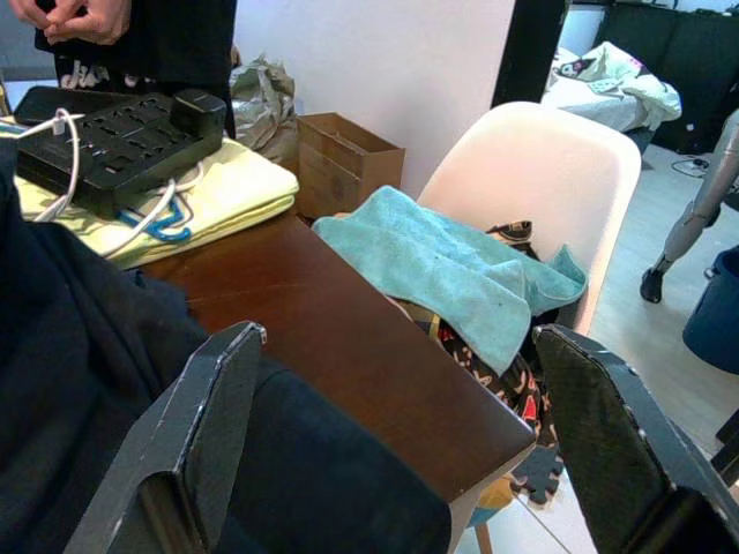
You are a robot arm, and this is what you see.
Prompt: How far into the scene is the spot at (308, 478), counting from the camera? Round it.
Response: The z-distance from the camera to the spot at (308, 478) is 0.22m.

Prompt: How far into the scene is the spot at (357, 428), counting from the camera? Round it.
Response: The z-distance from the camera to the spot at (357, 428) is 0.25m.

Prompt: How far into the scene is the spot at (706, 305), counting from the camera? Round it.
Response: The z-distance from the camera to the spot at (706, 305) is 1.33m.

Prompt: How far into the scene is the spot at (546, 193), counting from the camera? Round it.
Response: The z-distance from the camera to the spot at (546, 193) is 0.62m.

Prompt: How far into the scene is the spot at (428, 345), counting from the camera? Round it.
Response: The z-distance from the camera to the spot at (428, 345) is 0.34m.

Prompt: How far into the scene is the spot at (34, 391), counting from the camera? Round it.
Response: The z-distance from the camera to the spot at (34, 391) is 0.18m.

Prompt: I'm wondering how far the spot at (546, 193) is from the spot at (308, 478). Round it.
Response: A string stretched from the spot at (308, 478) to the spot at (546, 193) would measure 0.52m.

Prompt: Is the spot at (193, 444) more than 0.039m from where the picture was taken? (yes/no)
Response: yes

